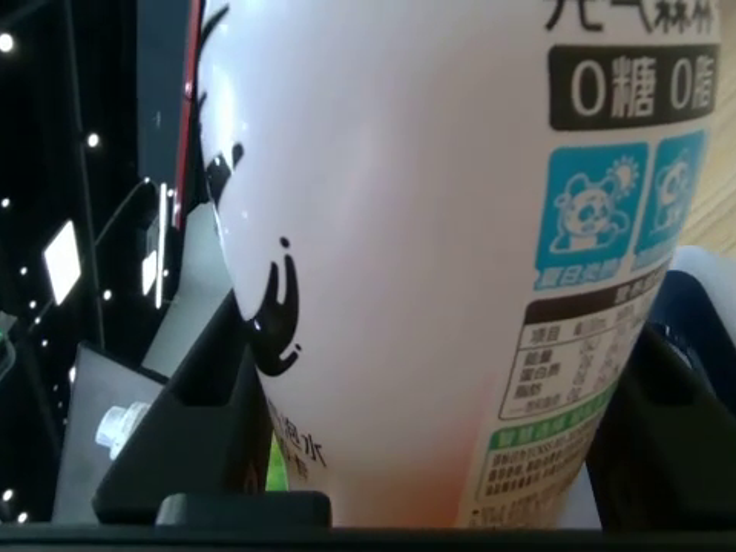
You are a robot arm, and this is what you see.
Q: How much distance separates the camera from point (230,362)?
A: 9.2 centimeters
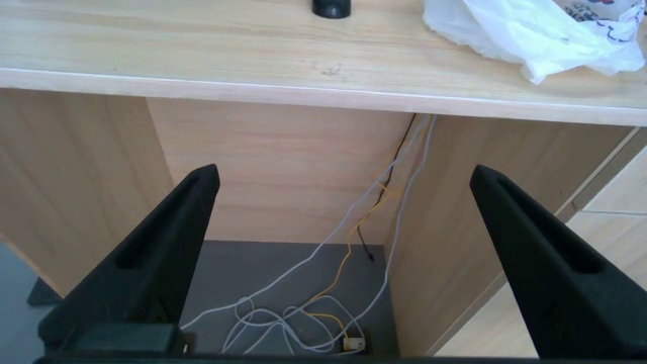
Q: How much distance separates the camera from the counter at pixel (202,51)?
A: 32.9 centimeters
